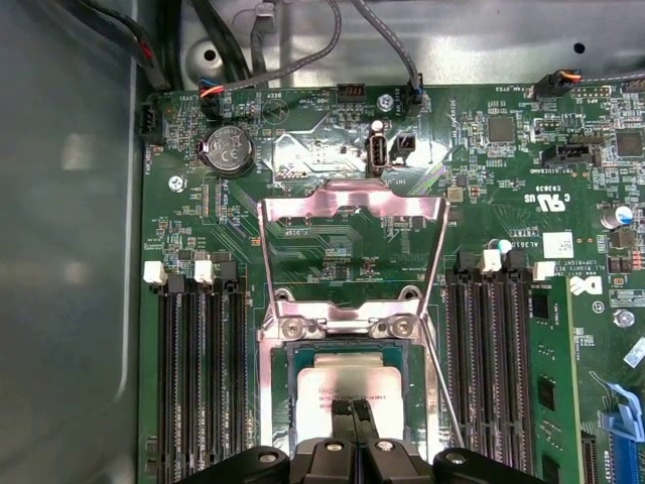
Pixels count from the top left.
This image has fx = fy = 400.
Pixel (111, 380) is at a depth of sixteen centimetres.
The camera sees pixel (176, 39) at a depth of twenty centimetres.
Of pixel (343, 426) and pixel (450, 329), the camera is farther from pixel (450, 329).
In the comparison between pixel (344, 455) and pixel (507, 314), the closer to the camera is pixel (344, 455).
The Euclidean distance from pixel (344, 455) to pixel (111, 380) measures eleven centimetres.
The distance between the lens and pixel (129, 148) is seventeen centimetres.
